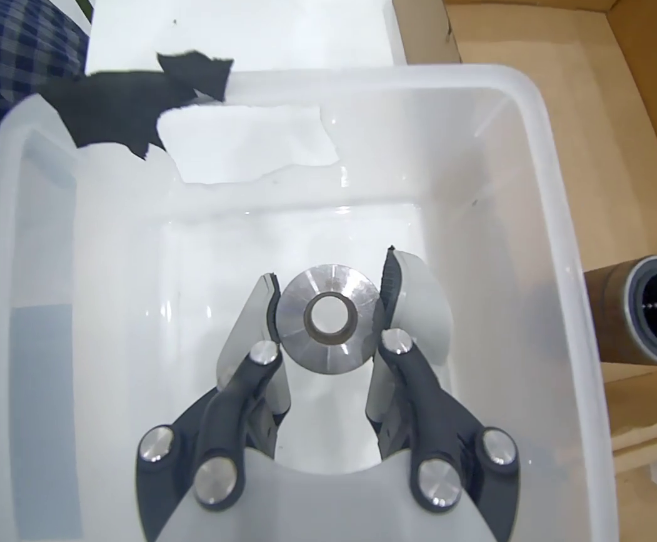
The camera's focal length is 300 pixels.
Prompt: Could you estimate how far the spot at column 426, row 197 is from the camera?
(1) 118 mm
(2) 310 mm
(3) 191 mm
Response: 3

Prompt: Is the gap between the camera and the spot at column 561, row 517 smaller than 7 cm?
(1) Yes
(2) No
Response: 2

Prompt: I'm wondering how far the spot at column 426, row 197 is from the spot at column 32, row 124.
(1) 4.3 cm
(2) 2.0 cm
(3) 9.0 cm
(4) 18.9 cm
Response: 4

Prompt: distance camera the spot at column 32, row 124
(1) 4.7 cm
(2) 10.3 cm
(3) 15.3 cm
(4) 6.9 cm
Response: 2

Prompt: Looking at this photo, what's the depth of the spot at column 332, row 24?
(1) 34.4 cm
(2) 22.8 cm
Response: 2

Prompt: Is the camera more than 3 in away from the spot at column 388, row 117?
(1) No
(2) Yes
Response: 2

